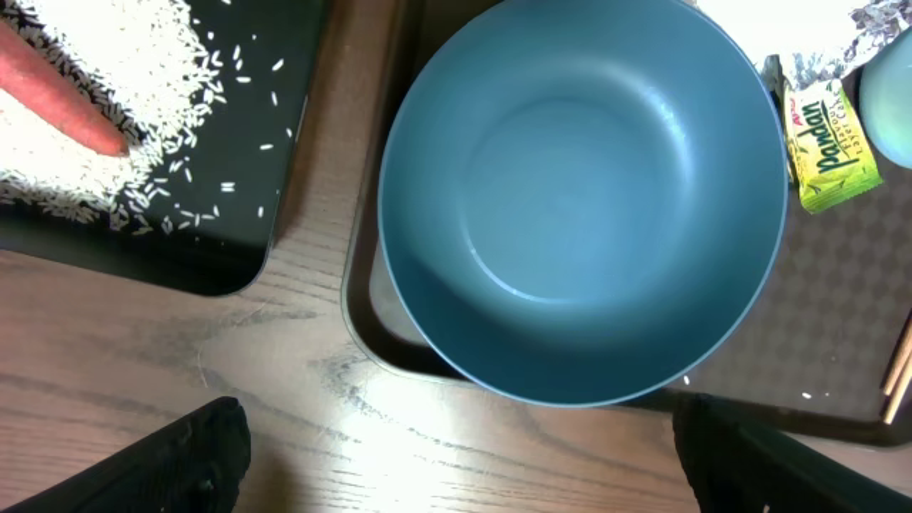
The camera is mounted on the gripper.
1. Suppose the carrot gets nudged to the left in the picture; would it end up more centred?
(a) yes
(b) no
b
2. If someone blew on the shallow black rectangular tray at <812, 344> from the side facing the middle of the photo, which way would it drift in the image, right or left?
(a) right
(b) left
a
